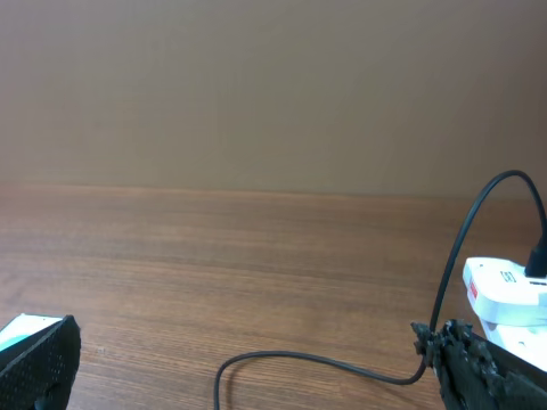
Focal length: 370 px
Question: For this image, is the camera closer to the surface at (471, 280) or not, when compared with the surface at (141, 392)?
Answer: No.

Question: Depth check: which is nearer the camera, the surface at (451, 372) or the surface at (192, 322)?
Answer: The surface at (451, 372).

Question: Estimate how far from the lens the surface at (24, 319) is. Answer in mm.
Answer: About 365 millimetres.

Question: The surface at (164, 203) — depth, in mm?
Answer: About 626 millimetres.

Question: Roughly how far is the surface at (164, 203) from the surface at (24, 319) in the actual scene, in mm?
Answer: About 295 millimetres.

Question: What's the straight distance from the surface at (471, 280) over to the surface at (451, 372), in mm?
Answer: About 305 millimetres.

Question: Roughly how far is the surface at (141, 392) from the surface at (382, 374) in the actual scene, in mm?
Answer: About 194 millimetres.

